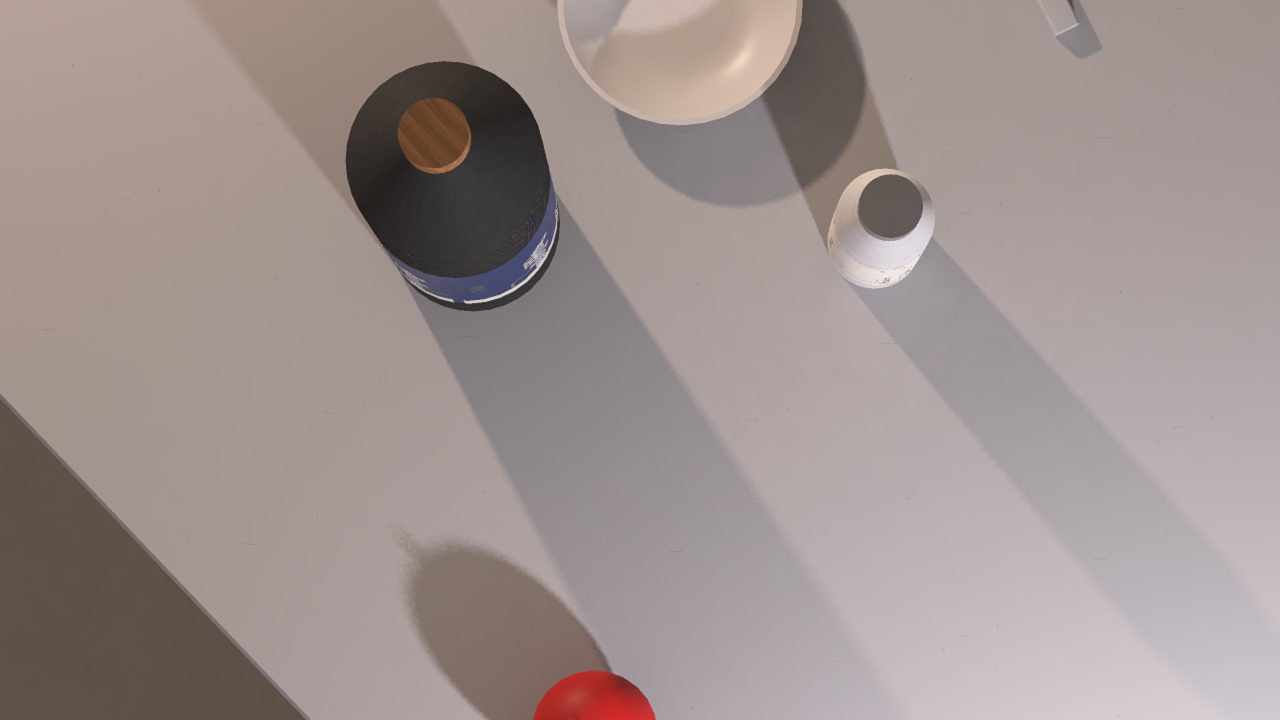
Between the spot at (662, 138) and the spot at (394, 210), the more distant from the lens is the spot at (662, 138).
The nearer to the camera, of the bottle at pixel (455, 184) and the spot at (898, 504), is the bottle at pixel (455, 184).
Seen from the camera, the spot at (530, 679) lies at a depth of 1.82 metres.
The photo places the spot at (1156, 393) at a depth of 1.83 metres.
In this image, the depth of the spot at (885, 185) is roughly 1.70 metres.
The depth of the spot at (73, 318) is 1.84 metres.
